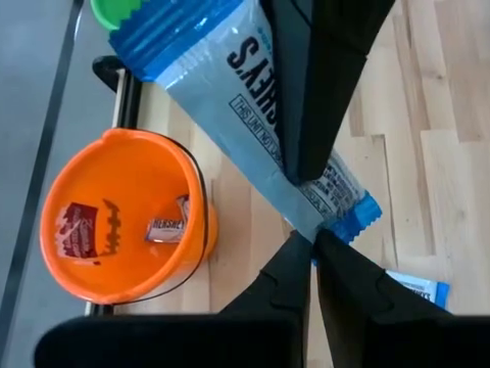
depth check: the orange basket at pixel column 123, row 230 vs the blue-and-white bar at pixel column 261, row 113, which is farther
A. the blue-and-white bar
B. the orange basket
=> B
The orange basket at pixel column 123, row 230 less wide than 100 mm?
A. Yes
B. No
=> B
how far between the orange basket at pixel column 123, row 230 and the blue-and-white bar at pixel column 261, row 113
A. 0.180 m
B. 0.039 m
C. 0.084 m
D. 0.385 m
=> D
